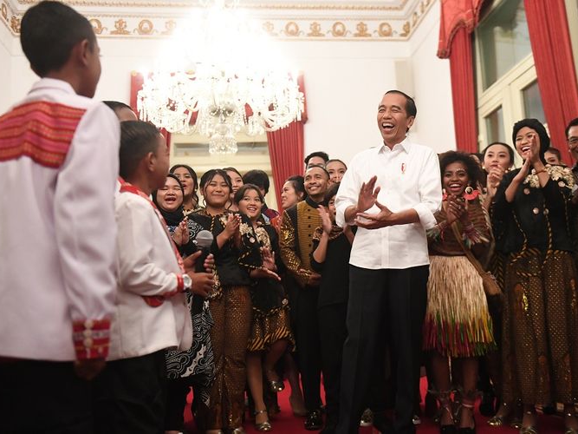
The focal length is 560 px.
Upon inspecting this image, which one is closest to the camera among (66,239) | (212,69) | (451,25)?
(66,239)

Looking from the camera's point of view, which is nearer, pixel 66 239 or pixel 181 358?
pixel 66 239

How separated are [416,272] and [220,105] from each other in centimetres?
311

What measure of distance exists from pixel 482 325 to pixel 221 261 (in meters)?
1.26

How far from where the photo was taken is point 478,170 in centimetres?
274

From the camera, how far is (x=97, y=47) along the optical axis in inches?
50.8

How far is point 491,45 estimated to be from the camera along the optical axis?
5684 mm

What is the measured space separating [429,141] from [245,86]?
114 inches

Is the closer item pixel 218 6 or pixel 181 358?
pixel 181 358

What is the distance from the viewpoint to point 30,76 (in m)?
6.77

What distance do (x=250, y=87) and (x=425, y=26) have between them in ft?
10.1

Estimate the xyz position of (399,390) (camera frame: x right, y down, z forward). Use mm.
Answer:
(430, 676, 2189)

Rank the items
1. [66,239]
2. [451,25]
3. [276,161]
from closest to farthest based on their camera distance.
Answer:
[66,239] → [451,25] → [276,161]

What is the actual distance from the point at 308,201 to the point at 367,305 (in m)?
0.96

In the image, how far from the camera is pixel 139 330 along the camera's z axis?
54.8 inches

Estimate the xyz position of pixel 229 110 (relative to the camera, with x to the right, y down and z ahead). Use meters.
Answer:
(-0.53, -0.94, 4.95)

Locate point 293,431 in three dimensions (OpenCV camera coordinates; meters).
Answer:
(0.02, 1.06, 2.76)

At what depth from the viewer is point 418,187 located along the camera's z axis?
7.62 feet

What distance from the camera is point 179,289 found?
4.84ft

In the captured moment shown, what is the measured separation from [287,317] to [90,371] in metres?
1.93

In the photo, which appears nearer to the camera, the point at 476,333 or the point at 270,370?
the point at 476,333

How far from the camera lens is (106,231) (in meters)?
1.12

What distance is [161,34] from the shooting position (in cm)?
705
